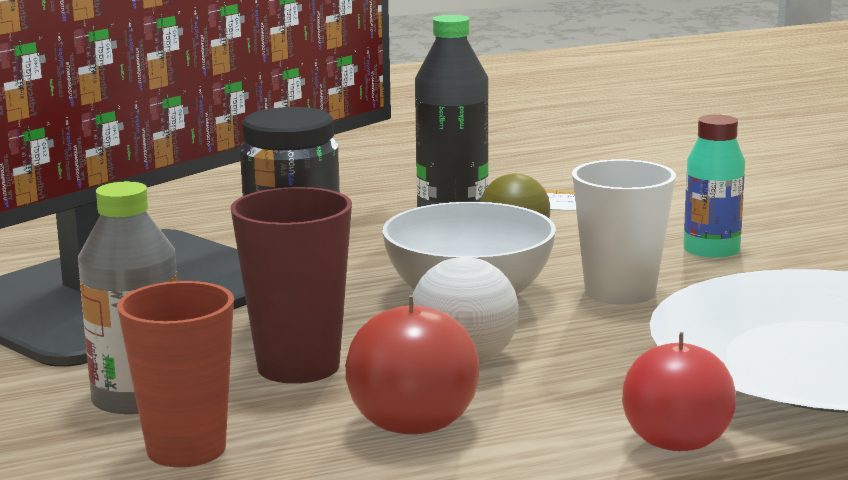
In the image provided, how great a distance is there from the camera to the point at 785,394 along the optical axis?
0.95m

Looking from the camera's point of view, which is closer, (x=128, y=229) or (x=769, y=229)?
(x=128, y=229)

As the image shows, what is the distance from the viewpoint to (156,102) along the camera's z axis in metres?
1.11

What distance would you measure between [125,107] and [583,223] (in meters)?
0.34

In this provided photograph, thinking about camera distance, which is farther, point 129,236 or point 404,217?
point 404,217

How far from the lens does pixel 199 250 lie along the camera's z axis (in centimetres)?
119.7

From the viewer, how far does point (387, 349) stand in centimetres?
87.7

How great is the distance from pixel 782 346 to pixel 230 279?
1.312 feet

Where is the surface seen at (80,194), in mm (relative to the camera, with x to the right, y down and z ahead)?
(-242, -32, 1082)

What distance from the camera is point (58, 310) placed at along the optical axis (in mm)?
1082

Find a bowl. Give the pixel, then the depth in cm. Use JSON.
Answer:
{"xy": [470, 239], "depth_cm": 116.6}

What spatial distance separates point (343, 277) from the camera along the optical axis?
977 millimetres

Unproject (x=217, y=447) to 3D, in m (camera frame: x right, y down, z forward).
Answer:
(-0.119, 0.119, 0.884)

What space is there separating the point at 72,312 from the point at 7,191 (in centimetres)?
9.9

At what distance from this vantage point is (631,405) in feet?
2.86

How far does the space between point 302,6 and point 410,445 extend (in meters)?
0.43

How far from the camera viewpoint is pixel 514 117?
5.277ft

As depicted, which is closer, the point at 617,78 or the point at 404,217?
the point at 404,217
